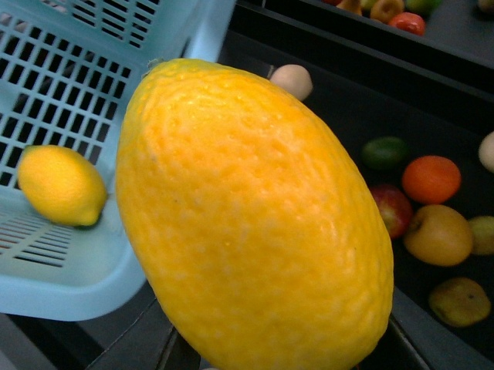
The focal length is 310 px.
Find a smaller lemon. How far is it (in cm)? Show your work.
Pixel: (62, 186)
Endpoints: (18, 169), (105, 202)
Apparent size = sqrt((105 - 18)^2 + (202 - 169)^2) = 93 px
Physical size ≈ 7.7 cm
Depth = focal length * physical size / apparent size = 310 * 7.7 / 93 = 25.7 cm
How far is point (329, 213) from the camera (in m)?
0.060
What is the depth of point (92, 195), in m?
0.262
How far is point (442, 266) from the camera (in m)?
0.422
